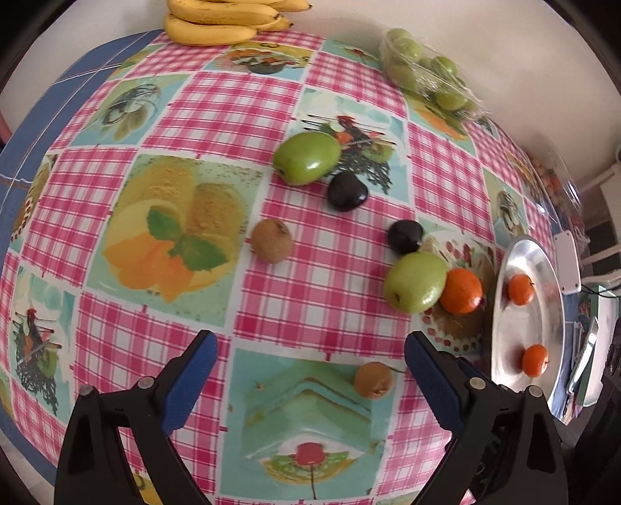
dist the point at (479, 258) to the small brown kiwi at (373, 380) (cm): 17
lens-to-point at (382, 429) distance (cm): 14
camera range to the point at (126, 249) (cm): 13
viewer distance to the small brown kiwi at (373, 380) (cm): 13
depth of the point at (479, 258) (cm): 20
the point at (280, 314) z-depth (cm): 15
